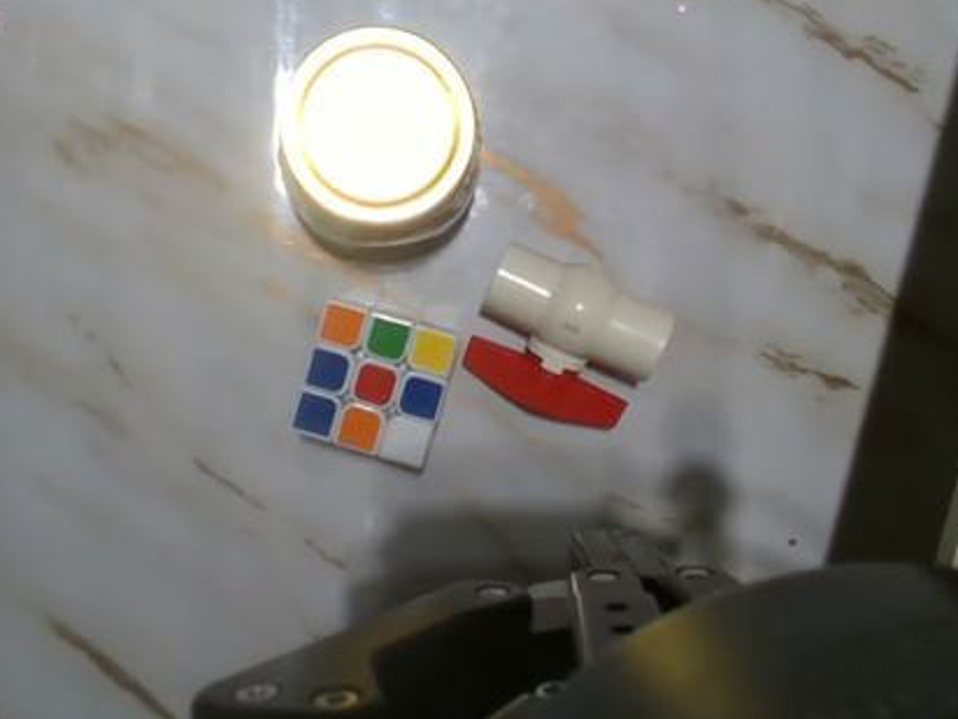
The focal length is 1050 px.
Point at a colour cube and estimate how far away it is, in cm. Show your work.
Pixel: (382, 364)
Opposite edges: (355, 449), (397, 316)
Span in the image = √((397 - 355)² + (449 - 316)²) = 139 px
Real span ≈ 5.5 cm
Distance = focal length × real span / span in the image = 1050 × 5.5 / 139 = 41.5 cm
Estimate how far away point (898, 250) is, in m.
0.470
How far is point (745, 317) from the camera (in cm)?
46.8
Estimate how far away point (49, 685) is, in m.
0.460
